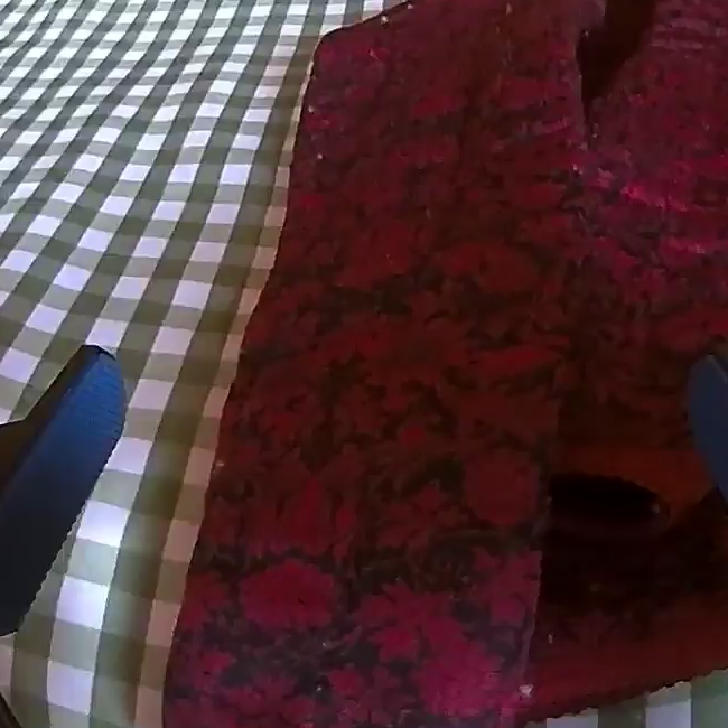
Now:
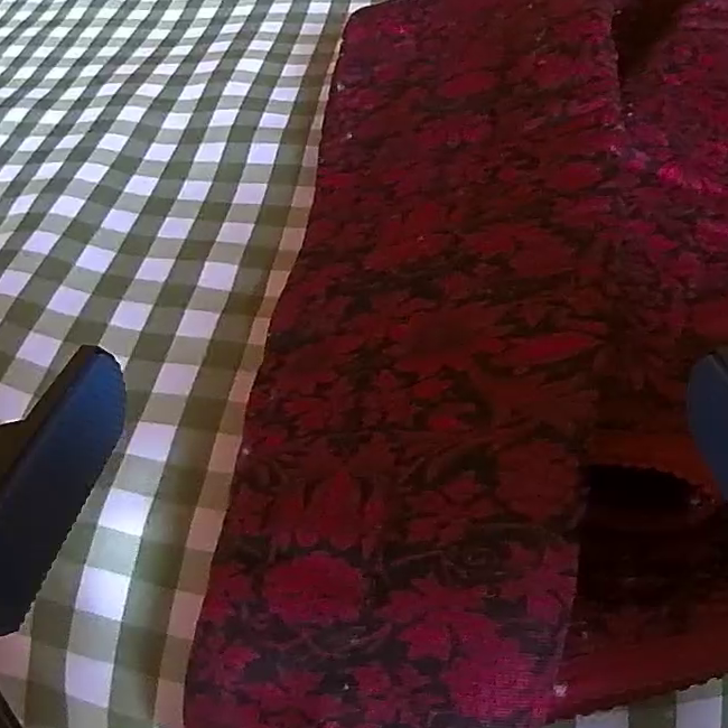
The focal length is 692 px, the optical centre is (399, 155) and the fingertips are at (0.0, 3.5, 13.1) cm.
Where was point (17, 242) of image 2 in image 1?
out of view
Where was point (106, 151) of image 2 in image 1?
[82, 172]
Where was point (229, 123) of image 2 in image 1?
[202, 144]
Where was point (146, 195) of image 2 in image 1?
[121, 215]
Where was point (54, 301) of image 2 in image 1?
[32, 319]
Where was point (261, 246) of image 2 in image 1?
[234, 265]
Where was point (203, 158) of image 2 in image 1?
[177, 178]
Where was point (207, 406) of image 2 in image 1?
[182, 420]
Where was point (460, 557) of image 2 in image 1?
[428, 563]
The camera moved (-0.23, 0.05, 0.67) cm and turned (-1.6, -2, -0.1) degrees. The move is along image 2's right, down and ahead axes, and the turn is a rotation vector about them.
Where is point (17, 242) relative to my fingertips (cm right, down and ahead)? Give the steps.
Same point in image 1: out of view, so can't triangulate
Depth by eye ≈ 28.6 cm
Right of the camera ≈ -17.9 cm
Down from the camera ≈ 4.1 cm
From the fingertips = (right, down, depth) − fingertips = (-17.9, 4.1, 28.6) − (0.0, 3.5, 13.1) = (-17.9, 0.6, 15.5) cm
Would closing now pinch that exact spot? no
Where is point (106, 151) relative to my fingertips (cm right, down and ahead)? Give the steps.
Same point in image 1: (82, 172)
Lens distortion: too large to triangulate
Depth by eye ≈ 34.7 cm
Right of the camera ≈ -15.7 cm
Down from the camera ≈ -0.2 cm
From the fingertips = (right, down, depth) − fingertips = (-15.7, -0.2, 34.7) − (0.0, 3.5, 13.1) = (-15.7, -3.7, 21.6) cm
Would closing now pinch that exact spot? no
